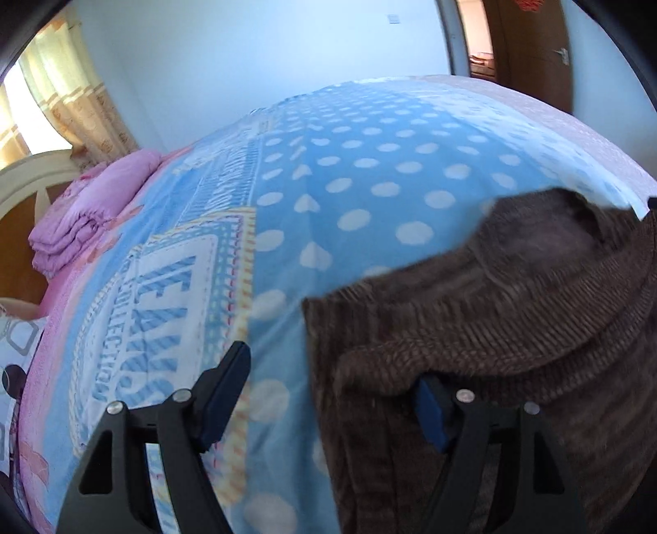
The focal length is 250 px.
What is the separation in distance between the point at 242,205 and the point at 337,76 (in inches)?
70.88

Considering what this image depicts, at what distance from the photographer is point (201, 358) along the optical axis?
16.4 cm

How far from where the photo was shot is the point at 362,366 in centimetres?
11.4

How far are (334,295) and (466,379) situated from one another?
0.097 metres

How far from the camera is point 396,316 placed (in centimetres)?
14.7

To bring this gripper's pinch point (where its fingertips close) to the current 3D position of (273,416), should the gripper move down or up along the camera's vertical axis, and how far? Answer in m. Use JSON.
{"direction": "down", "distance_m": 0.044}

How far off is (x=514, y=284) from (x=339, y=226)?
0.152 m

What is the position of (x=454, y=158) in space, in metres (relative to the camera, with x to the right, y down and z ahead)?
(0.161, -0.146, 0.247)

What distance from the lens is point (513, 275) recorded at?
13.6 cm

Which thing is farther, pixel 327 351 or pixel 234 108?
pixel 234 108

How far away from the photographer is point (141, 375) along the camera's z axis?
0.551ft

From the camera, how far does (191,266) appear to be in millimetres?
235

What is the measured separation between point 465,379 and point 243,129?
79.6 cm

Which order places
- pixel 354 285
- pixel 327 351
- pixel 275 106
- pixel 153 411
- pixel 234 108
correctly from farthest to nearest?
pixel 234 108 > pixel 275 106 > pixel 354 285 > pixel 327 351 > pixel 153 411

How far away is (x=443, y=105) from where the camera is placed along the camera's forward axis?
0.395 metres

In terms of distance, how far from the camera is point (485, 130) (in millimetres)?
283

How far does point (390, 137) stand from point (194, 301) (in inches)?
13.35

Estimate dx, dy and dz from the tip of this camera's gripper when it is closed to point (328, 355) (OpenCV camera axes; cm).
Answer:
(0.5, 0.9, 1.0)

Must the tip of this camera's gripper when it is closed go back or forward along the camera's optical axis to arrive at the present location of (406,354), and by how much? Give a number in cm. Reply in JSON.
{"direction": "back", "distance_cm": 2.7}

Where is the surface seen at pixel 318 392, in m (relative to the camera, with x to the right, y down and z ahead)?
(-0.001, 0.062, 0.129)

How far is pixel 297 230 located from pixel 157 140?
2.056 m

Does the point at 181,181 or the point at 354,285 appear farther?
the point at 181,181

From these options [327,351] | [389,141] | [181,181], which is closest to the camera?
[327,351]

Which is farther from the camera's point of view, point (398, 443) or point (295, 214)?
point (295, 214)

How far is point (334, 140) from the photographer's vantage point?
361 millimetres

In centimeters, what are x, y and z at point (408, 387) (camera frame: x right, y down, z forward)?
(3.9, 4.8, 10.0)

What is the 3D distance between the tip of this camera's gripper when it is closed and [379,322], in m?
0.040
